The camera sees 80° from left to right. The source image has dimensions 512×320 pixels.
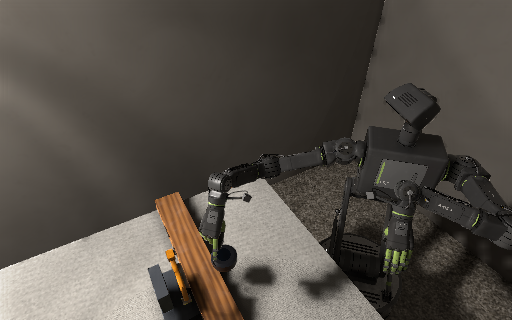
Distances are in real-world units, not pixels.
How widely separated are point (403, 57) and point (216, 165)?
1527 mm

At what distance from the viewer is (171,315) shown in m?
1.085

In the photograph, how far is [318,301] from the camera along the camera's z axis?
114.8cm

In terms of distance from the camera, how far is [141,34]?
1477mm

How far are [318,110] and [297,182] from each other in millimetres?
665

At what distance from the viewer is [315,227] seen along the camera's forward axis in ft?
7.623

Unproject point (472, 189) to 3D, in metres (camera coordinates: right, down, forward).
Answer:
(0.734, 0.100, 1.033)

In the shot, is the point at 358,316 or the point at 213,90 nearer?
the point at 358,316

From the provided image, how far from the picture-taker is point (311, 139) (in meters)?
2.597

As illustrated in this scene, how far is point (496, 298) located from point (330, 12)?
2.082 m

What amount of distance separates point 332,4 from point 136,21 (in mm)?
1204

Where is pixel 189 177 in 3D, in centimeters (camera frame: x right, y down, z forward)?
(-47.0, 12.4, 215.2)

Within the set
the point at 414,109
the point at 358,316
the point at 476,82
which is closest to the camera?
the point at 414,109

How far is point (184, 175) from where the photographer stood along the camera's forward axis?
2119mm

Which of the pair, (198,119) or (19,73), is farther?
(198,119)

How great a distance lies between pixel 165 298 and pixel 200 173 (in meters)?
1.233

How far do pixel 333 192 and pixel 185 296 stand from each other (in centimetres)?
183.9

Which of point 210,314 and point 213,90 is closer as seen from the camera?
point 210,314

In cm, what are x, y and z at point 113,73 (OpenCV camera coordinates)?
(-70.8, -43.0, 151.4)

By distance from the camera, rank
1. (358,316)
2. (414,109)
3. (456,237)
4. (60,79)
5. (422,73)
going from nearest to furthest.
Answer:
(414,109) → (358,316) → (60,79) → (422,73) → (456,237)

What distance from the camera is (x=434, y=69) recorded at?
1.973m

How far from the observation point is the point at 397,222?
3.059 ft

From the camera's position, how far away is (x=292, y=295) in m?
1.166
